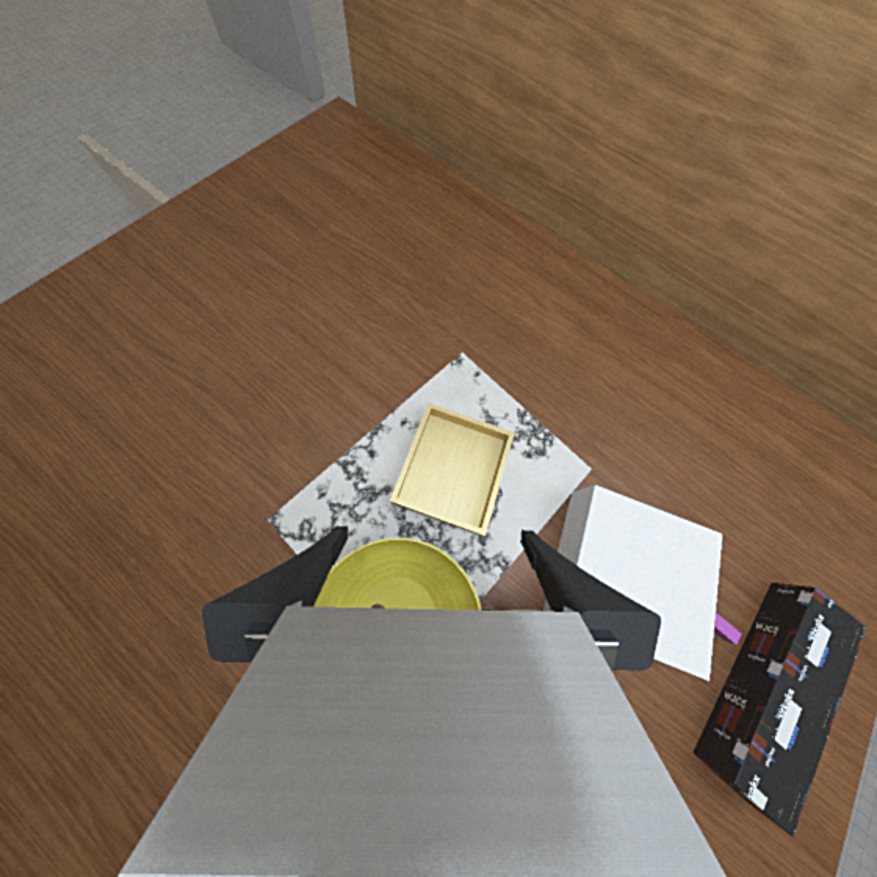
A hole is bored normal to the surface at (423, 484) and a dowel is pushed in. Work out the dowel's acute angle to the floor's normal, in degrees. 0 degrees.
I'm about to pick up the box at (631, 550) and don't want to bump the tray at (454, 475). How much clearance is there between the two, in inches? 3.9 inches.
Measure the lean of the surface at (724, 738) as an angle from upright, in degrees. 0 degrees.
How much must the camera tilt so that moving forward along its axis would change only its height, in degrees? 18 degrees.
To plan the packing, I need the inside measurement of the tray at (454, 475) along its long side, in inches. 4.9 inches.
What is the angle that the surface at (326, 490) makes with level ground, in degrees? 0 degrees.
